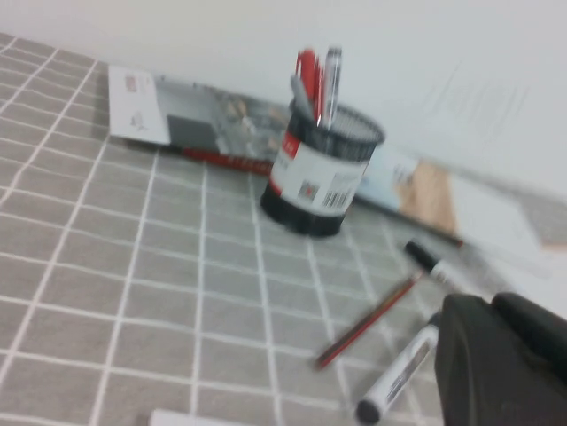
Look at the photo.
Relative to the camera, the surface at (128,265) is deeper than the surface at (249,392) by 6.1 cm.
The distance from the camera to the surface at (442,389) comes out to 11.3 cm.
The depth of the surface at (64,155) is 47.2 cm.
